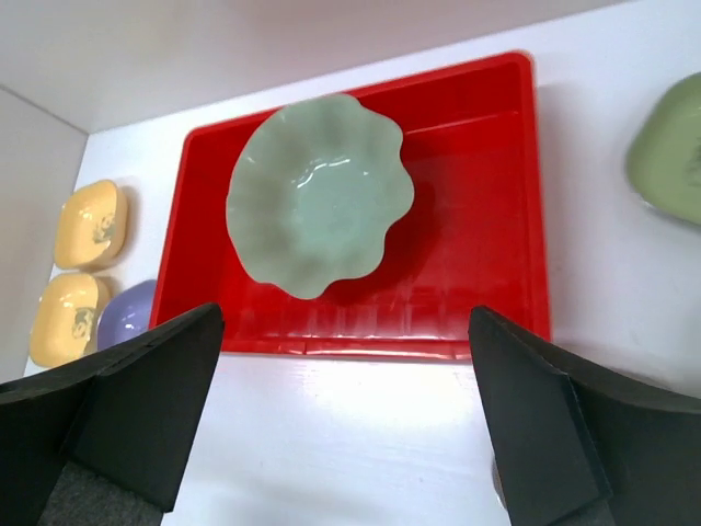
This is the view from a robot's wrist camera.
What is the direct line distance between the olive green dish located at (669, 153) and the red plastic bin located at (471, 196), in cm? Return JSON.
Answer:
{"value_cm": 18.2}
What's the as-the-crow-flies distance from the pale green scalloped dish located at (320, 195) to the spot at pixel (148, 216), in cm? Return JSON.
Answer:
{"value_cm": 33.0}
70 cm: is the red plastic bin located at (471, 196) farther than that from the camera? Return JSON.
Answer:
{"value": false}
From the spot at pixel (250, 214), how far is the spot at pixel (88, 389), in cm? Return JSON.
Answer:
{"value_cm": 44.2}
